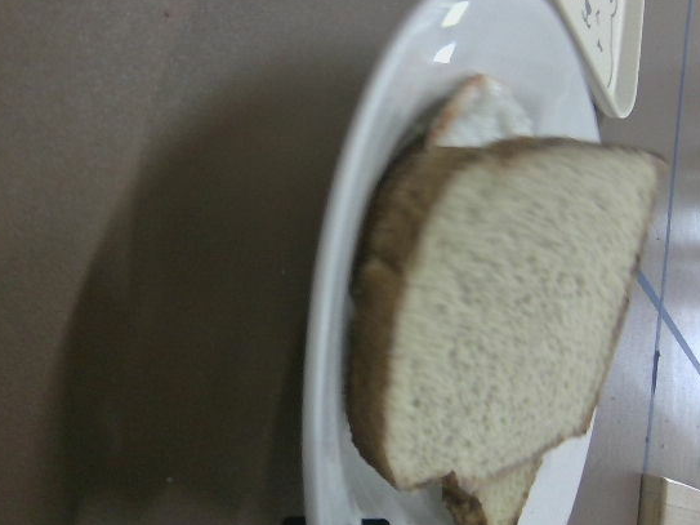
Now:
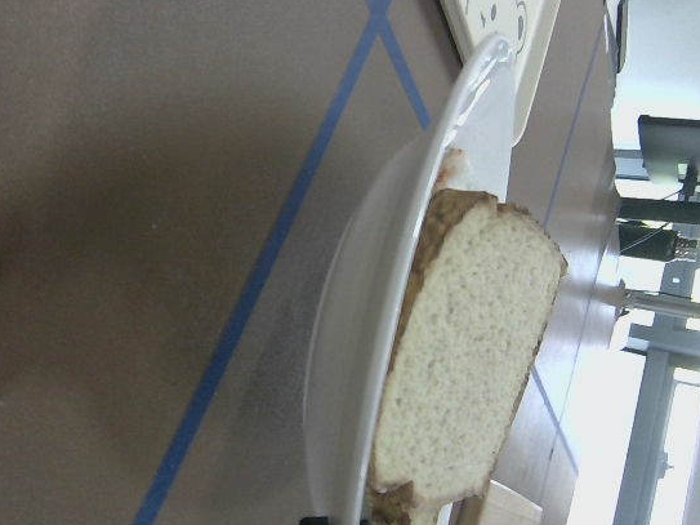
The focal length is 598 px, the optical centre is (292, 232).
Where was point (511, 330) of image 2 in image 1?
moved
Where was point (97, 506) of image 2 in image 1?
out of view
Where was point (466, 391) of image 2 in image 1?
moved
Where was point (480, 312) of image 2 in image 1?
moved
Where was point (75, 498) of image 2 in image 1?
out of view
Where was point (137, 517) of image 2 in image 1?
out of view
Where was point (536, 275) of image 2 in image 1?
moved
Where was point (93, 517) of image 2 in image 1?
out of view
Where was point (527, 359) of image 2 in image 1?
moved
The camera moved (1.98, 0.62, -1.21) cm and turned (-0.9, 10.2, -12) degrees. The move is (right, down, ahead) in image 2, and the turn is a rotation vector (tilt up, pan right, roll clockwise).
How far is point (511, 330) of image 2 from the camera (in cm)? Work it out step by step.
Match in image 1: it moved, so can't triangulate
Estimated depth ≈ 17.9 cm
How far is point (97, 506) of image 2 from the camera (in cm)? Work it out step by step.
Match in image 1: out of view, so can't triangulate
Estimated depth ≈ 20.3 cm
